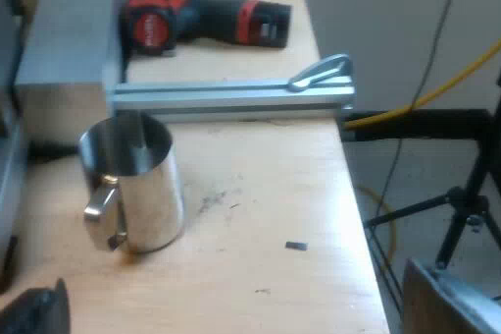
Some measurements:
**Question:** If a flashlight at the steel mug at [133, 207] were aimed straight at the small dark chip at [295, 246], which way across the photo would its beam point, left or right?
**Answer:** Right.

**Question:** From the camera's view, the space between the small dark chip at [295, 246] and the steel mug at [133, 207] lies on which side of the small dark chip at [295, 246], left or right?
**Answer:** Left.

